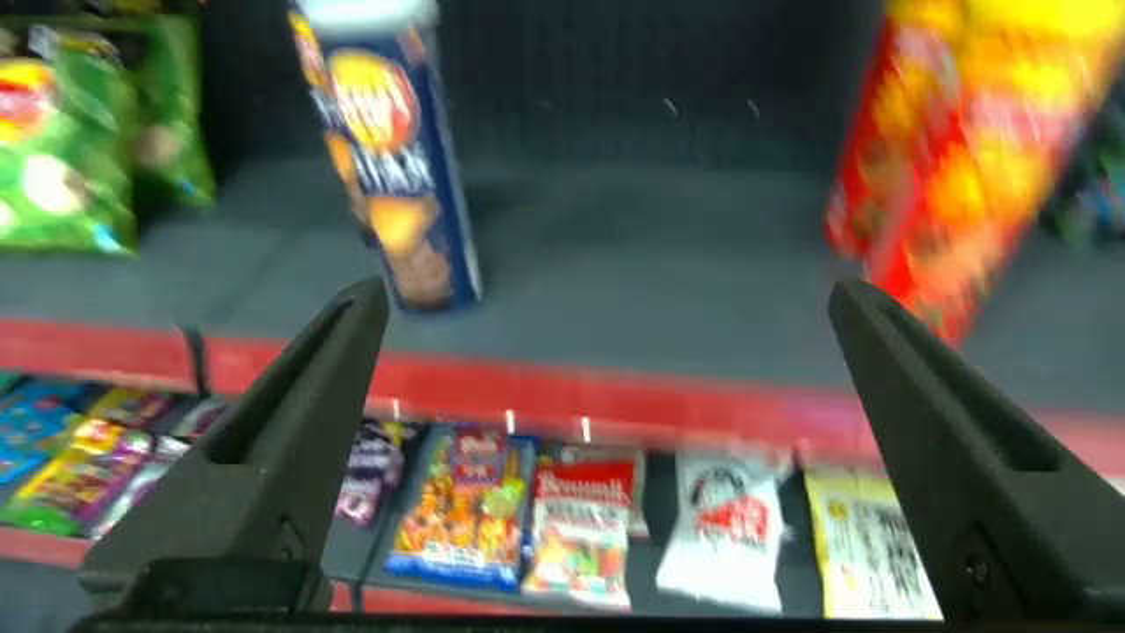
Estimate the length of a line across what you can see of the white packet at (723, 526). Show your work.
Real size ≈ 12.7 cm
Edges: (676, 519), (780, 536)
Size in pixels = √((780 − 676)² + (536 − 519)²) = 105 px
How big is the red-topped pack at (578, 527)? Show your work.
Real size ≈ 16.5 cm
Edges: (576, 598), (581, 463)
Size in pixels = √((581 − 576)² + (598 − 463)²) = 135 px
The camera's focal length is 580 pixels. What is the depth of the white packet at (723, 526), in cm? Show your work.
Depth = focal length × real size ÷ size in pixels = 580 × 12.7 ÷ 105 = 70.2 cm
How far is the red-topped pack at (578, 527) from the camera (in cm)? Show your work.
Depth = focal length × real size ÷ size in pixels = 580 × 16.5 ÷ 135 = 70.9 cm
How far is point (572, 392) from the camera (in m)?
0.373
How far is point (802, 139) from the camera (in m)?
0.563
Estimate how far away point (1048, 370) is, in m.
0.363
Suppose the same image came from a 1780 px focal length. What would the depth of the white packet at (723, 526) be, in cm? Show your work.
Depth = focal length × real size ÷ size in pixels = 1780 × 12.7 ÷ 105 = 215.3 cm
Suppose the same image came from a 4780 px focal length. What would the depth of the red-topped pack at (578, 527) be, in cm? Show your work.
Depth = focal length × real size ÷ size in pixels = 4780 × 16.5 ÷ 135 = 584.2 cm
